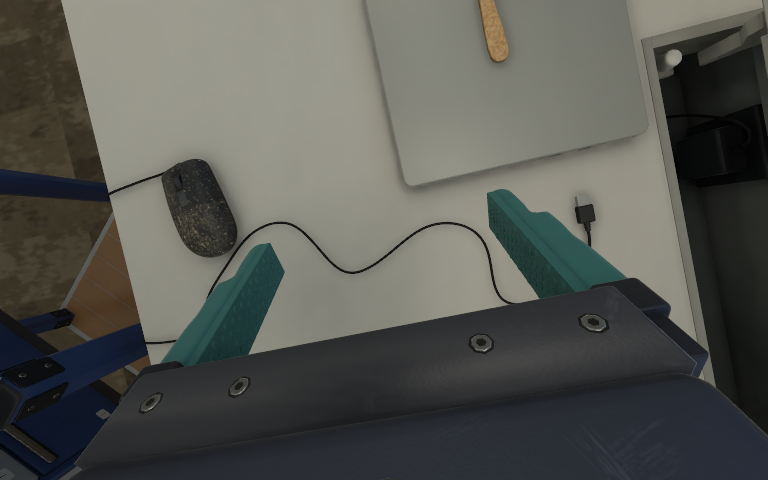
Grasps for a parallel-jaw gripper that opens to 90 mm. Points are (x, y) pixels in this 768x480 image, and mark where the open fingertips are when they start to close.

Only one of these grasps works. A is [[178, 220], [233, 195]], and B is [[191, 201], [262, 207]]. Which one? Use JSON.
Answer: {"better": "A", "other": "finger_hits_object"}

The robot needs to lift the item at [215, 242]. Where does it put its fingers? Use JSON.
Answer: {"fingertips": [[195, 257], [237, 195]]}

